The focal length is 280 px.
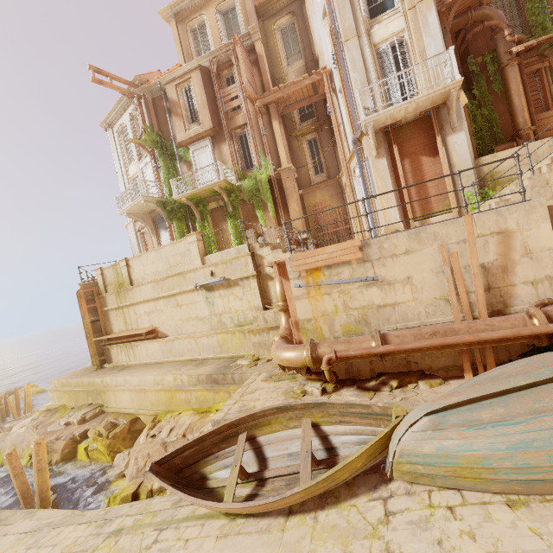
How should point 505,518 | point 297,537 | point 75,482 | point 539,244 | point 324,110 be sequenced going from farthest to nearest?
point 324,110 > point 75,482 > point 539,244 > point 297,537 > point 505,518

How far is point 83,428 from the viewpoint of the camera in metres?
12.2

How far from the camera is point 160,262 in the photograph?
13773mm

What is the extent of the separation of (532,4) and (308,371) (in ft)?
57.6

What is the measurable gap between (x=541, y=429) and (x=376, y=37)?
14150 millimetres

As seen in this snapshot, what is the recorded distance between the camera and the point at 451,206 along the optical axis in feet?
34.5

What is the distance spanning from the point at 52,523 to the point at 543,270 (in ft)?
44.2

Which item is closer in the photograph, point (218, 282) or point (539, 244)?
point (539, 244)

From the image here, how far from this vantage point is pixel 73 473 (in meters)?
11.5

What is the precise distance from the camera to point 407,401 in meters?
5.49

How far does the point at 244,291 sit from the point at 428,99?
9699 millimetres

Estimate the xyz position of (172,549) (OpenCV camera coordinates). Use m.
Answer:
(-1.83, 4.79, 4.86)

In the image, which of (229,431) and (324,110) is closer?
(229,431)

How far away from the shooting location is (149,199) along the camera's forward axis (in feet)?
58.8

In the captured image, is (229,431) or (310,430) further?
(229,431)

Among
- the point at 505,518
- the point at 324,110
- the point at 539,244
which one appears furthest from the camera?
the point at 324,110

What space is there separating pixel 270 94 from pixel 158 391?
16.5m

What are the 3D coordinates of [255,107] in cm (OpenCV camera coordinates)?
(-122, -973, 1592)

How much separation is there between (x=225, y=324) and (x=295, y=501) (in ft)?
26.9

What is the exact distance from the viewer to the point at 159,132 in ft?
61.8

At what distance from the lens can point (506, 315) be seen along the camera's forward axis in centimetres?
534

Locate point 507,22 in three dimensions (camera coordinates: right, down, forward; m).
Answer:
(9.23, -10.17, 11.05)

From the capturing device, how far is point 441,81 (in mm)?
10406
